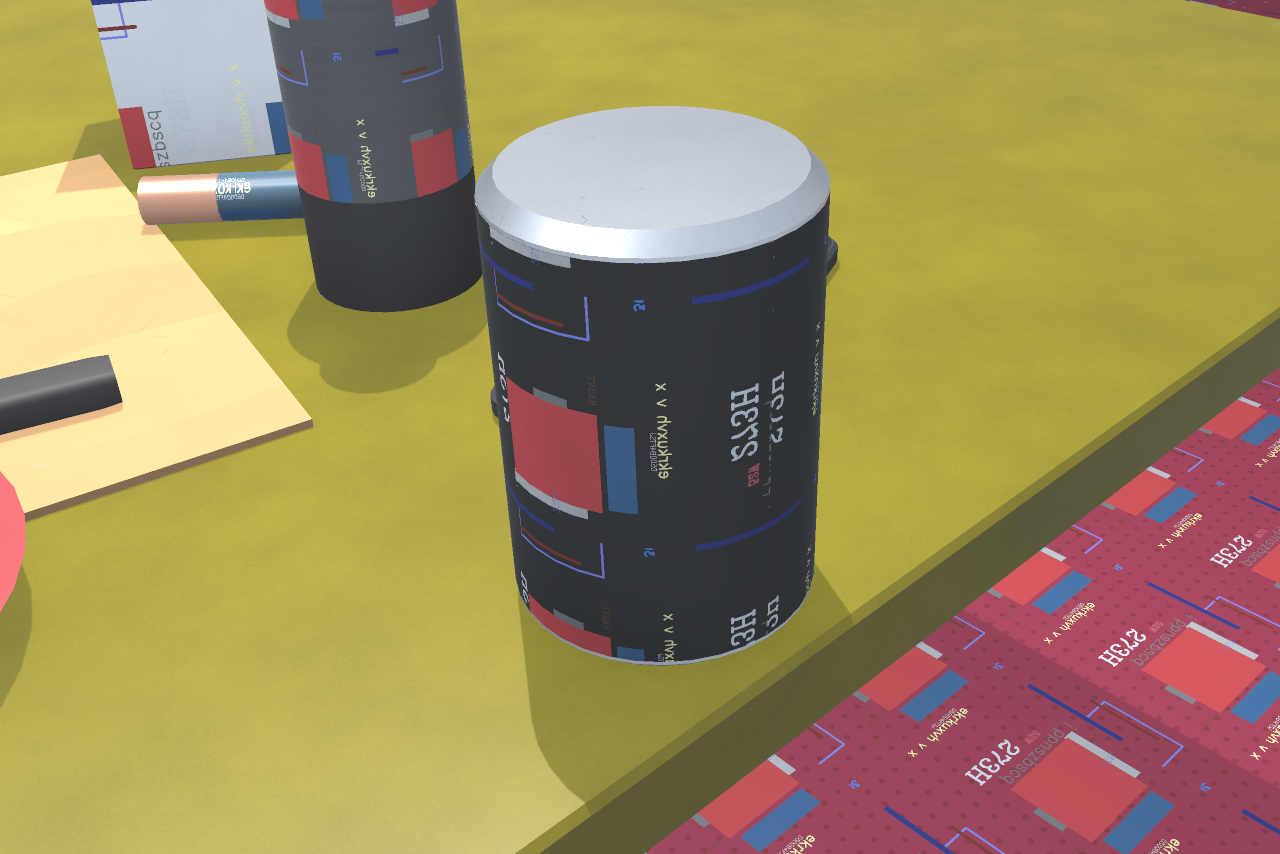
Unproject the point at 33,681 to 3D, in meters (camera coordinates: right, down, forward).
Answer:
(-0.141, 0.059, 0.320)

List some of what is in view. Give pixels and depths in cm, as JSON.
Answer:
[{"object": "battery", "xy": [219, 197], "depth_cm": 51.6}]

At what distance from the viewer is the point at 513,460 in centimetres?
30.4

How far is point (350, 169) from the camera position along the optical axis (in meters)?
0.440

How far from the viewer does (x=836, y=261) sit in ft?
1.588

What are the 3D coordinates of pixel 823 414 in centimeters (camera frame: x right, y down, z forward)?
(5.4, -0.4, 40.4)

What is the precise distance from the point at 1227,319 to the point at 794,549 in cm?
21.2

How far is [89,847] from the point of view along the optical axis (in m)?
0.278

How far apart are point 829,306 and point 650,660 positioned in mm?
186

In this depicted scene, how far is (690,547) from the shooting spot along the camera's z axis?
11.55 inches

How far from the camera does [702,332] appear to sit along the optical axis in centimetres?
26.6

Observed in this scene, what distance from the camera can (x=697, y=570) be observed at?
0.297m

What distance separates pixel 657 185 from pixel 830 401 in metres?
0.152

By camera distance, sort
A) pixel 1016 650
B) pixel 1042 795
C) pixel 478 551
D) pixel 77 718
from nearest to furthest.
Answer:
pixel 77 718, pixel 478 551, pixel 1042 795, pixel 1016 650

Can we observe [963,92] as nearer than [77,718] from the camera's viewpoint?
No

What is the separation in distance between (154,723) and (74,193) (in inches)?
12.65

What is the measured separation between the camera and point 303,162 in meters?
0.449

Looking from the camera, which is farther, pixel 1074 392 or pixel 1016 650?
pixel 1016 650
